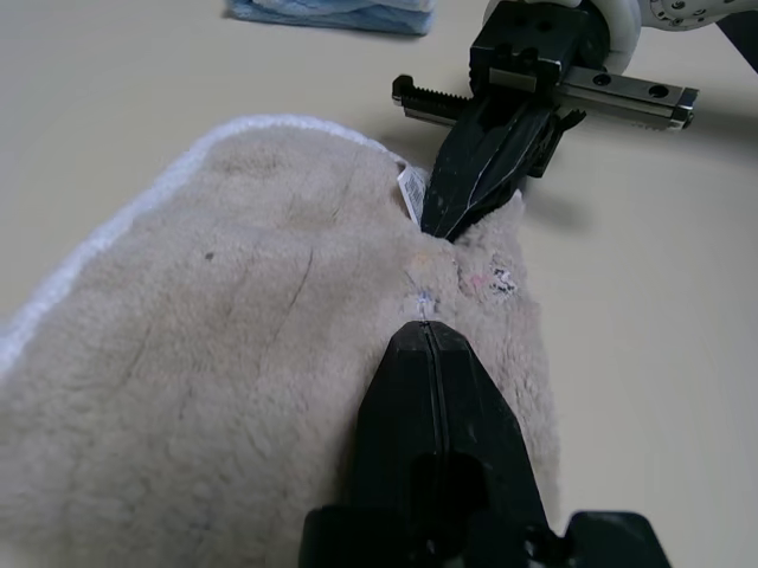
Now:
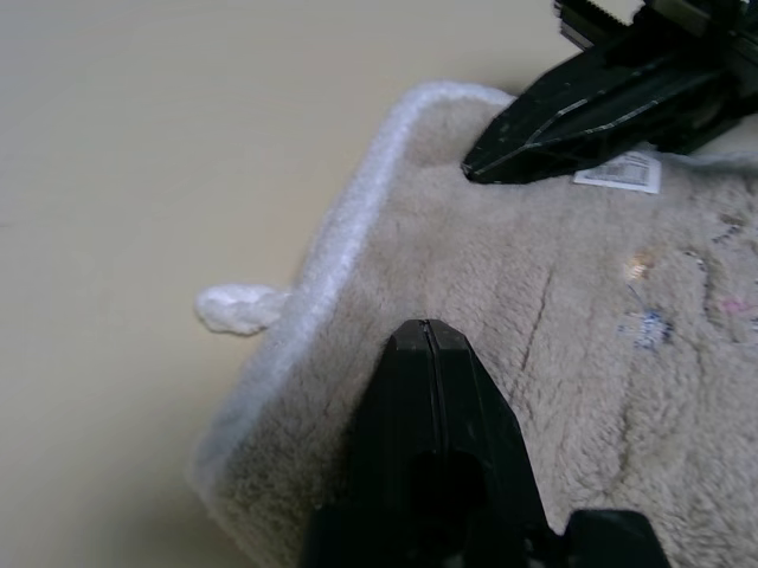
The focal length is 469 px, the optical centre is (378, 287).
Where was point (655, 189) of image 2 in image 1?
hidden
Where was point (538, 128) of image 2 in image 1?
moved
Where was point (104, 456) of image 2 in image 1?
out of view
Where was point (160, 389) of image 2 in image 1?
out of view
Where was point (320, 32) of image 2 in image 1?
[138, 95]
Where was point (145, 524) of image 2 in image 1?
out of view
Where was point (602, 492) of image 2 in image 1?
hidden
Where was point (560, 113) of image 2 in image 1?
moved
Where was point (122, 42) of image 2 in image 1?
out of view
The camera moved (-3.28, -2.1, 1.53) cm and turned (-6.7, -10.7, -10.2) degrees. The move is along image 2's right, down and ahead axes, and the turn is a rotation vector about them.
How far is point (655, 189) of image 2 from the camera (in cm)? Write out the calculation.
Same point in image 1: hidden, so can't triangulate
Depth by eye ≈ 19.6 cm
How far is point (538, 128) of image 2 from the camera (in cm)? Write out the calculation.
Same point in image 1: it moved, so can't triangulate
Depth by eye ≈ 15.5 cm
